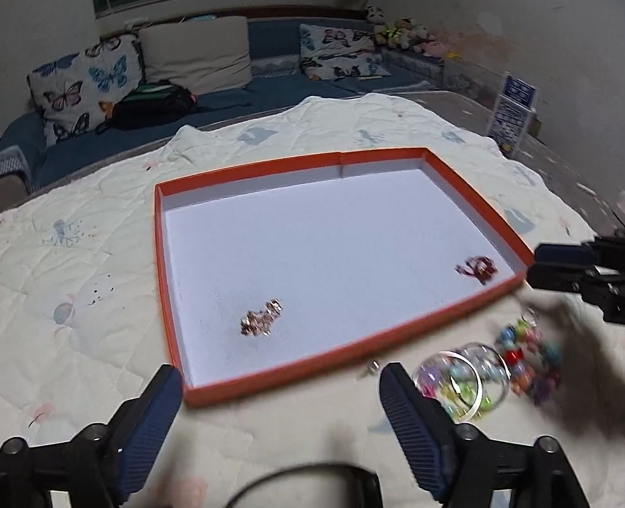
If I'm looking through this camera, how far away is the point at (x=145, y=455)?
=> Roughly 6.8cm from the viewpoint.
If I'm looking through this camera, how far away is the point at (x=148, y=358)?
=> Roughly 17.5cm from the viewpoint.
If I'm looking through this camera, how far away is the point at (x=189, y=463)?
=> Roughly 13.5cm from the viewpoint.
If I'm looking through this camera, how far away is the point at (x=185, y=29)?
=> Roughly 129.2cm from the viewpoint.
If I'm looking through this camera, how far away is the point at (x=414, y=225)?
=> Roughly 28.8cm from the viewpoint.
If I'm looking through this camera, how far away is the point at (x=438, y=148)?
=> Roughly 40.5cm from the viewpoint.
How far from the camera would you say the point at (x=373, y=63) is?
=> It's about 186.1cm away.
